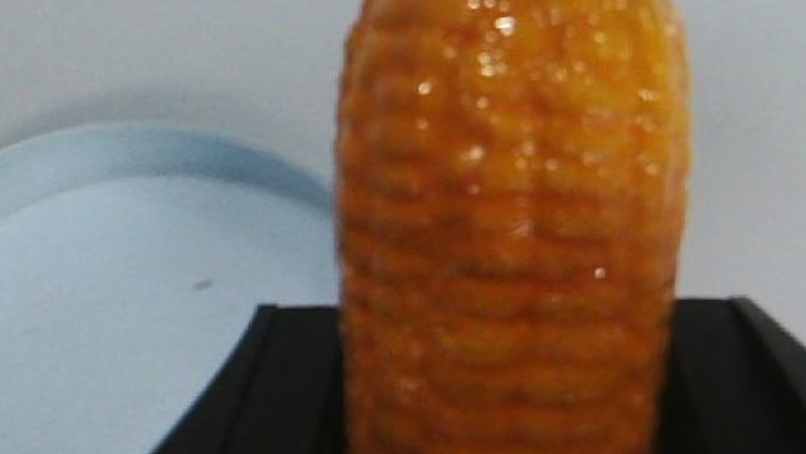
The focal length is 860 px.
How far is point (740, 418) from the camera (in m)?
0.091
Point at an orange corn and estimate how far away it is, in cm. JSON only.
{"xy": [514, 146], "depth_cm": 8.4}
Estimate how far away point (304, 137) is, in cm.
23.9
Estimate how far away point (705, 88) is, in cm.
23.4
